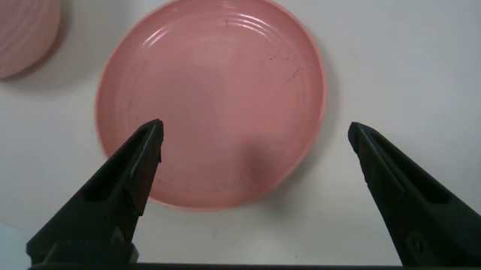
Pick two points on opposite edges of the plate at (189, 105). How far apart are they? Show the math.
True span ≈ 18.7 cm
Endpoints: (95, 105), (325, 105)
Apparent span = 325 − 95 = 230 px
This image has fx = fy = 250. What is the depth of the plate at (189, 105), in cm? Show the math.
Distance from the camera = focal length × true span / apparent span = 250 × 18.7 / 230 = 20.3 cm
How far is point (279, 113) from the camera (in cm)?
20.3
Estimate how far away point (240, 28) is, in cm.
22.6
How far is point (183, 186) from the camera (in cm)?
19.6
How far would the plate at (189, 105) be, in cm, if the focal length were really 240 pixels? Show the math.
Distance from the camera = focal length × true span / apparent span = 240 × 18.7 / 230 = 19.5 cm
